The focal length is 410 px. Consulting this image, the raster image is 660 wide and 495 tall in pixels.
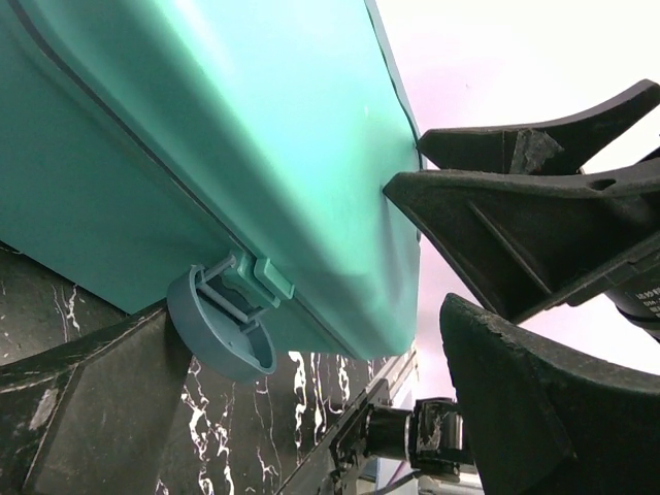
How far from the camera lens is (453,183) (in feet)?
0.538

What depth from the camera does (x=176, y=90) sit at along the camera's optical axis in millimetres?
93

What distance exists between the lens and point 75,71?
90 mm

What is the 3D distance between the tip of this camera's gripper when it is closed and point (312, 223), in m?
0.038

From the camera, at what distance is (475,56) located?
0.693 meters

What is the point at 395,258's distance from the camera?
185 millimetres

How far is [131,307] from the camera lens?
0.700ft

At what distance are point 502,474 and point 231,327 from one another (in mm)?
86

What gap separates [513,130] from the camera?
225mm

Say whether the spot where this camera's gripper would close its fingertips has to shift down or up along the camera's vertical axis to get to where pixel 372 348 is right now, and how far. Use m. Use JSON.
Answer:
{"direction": "down", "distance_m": 0.025}

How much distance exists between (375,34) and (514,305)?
0.497ft

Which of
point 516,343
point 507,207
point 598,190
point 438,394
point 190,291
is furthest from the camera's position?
point 438,394

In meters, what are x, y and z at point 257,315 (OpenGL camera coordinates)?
(-0.022, -0.022, -0.138)

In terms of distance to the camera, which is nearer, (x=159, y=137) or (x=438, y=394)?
(x=159, y=137)

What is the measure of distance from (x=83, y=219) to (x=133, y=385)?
0.076 metres

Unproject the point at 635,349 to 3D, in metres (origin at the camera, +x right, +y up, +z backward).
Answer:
(0.488, -0.154, -0.623)

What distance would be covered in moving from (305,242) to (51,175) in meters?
0.084

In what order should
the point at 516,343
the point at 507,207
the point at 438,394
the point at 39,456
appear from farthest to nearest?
the point at 438,394 > the point at 507,207 > the point at 516,343 > the point at 39,456

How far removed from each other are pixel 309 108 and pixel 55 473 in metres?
0.112

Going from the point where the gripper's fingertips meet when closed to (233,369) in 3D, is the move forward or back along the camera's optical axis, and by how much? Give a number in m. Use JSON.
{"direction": "back", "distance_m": 0.035}

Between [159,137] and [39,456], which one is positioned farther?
[159,137]

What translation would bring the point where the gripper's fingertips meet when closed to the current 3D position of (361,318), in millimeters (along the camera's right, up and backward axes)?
(17, -8, -10)

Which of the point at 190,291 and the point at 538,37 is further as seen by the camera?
the point at 538,37

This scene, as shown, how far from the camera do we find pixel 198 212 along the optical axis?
0.406ft

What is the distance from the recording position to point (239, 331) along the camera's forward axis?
134 millimetres

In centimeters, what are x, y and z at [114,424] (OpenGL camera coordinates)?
(-4.6, -3.9, -8.9)

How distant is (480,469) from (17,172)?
0.548ft
